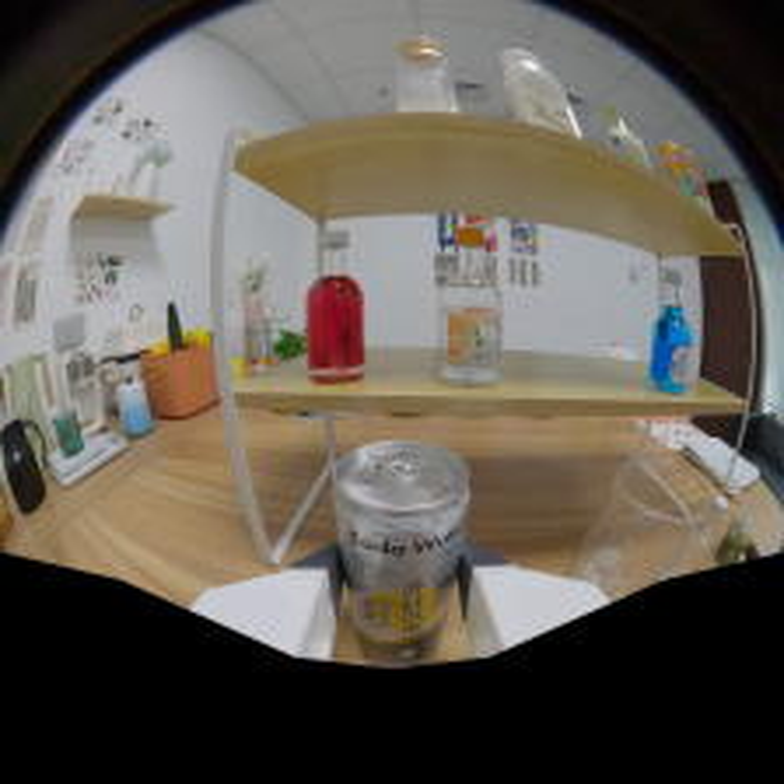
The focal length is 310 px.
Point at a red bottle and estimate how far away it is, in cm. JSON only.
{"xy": [337, 302], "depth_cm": 17.8}
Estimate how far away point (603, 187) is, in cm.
14.8
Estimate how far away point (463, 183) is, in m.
0.207
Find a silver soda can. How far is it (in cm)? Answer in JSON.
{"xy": [400, 509], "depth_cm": 8.6}
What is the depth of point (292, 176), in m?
0.182
